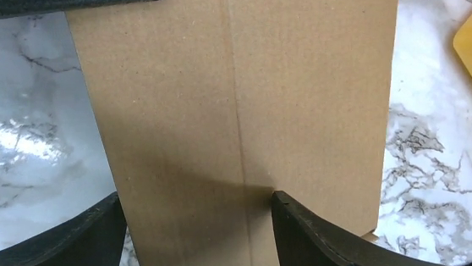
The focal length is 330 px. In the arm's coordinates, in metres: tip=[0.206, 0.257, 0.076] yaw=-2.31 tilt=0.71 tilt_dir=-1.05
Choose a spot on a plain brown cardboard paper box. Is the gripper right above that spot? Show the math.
Plain brown cardboard paper box: at (237, 85)
Where the gripper would land: (198, 200)
Offset right in the image ≈ 0.012 m
Offset up in the image ≈ 0.051 m
Image right, in the arm's axes = (cos(yaw), sin(yaw)) = (cos(-2.31), sin(-2.31)) = (-0.674, -0.739)
Image up, in the arm's axes = (-sin(yaw), cos(yaw)) = (0.739, -0.674)
Move = offset right * image right + offset up * image up = 0.012 * (-0.674, -0.739) + 0.051 * (0.739, -0.674) = (0.030, -0.043) m
Goal = tip + move = (0.206, 0.257) + (0.030, -0.043) = (0.236, 0.214) m
Length of the move = sqrt(0.030^2 + (-0.043)^2) = 0.052 m
Lined up (within 0.02 m)? 0.052 >= 0.02, so no
